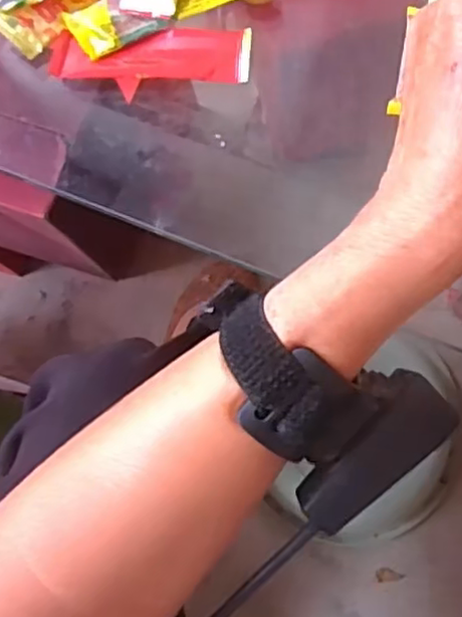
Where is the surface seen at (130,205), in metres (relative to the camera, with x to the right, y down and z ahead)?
(-0.053, -0.056, 0.359)

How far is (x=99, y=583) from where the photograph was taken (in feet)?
0.796

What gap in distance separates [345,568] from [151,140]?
0.577m

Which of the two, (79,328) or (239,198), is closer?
(239,198)

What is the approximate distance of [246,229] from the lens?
35.9 centimetres

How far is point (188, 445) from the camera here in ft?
0.786

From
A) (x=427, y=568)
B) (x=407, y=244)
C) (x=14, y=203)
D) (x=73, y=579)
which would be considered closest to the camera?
(x=407, y=244)

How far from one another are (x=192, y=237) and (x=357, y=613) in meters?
0.566

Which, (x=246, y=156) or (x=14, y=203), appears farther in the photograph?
(x=14, y=203)

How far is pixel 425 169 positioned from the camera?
215 millimetres

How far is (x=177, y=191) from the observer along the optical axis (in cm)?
35.5

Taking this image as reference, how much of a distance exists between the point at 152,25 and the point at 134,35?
0.011m

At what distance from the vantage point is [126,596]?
0.819 ft

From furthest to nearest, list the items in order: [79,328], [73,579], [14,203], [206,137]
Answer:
[79,328], [14,203], [206,137], [73,579]

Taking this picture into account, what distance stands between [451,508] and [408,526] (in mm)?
52

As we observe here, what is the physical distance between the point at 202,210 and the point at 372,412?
14.9 centimetres

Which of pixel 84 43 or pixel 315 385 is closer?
pixel 315 385

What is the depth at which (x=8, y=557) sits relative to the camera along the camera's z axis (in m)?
0.250

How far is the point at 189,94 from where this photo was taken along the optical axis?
357 mm

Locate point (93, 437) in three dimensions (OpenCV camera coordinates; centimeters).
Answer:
(-5.0, 4.7, 26.3)

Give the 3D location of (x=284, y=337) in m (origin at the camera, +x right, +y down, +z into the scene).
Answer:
(0.019, 0.009, 0.230)

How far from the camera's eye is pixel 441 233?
21.2 centimetres

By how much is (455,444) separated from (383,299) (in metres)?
0.590
